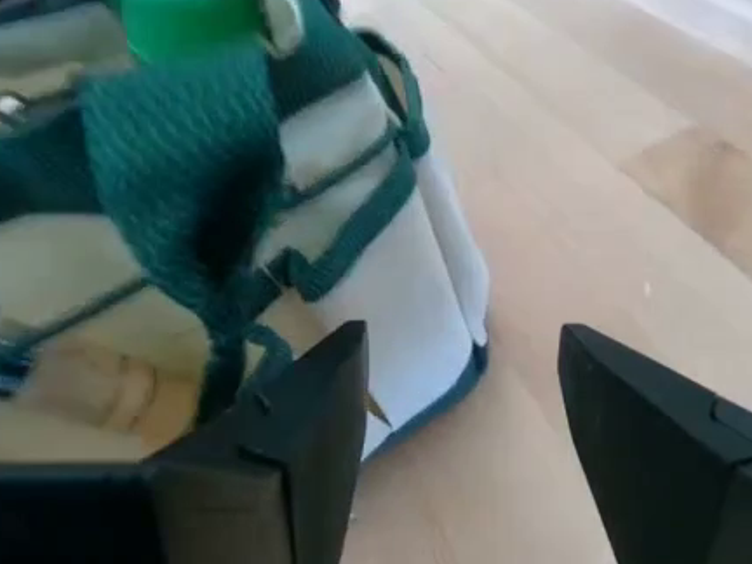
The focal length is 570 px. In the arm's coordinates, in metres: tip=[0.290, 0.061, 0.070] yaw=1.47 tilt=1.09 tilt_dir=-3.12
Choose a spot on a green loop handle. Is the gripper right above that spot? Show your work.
Green loop handle: pixel (194, 187)
Where the gripper would land: (518, 497)
Error right in the picture ≈ -0.028 m
Error up in the picture ≈ -0.003 m
Picture right, in the arm's axes = (cos(yaw), sin(yaw)) = (cos(1.47), sin(1.47)) = (0.101, 0.995)
Picture up, in the arm's axes = (-sin(yaw), cos(yaw)) = (-0.995, 0.101)
Move = error right · picture right + error up · picture up = -0.028 · (0.101, 0.995) + (-0.003) · (-0.995, 0.101) = (0.000, -0.028) m
New position = tip + move = (0.290, 0.061) + (0.000, -0.028) = (0.290, 0.033) m
Length of the move = √(0.000² + (-0.028)²) = 0.028 m
Lined up (within 0.02 m)? 0.028 ≥ 0.02, so no
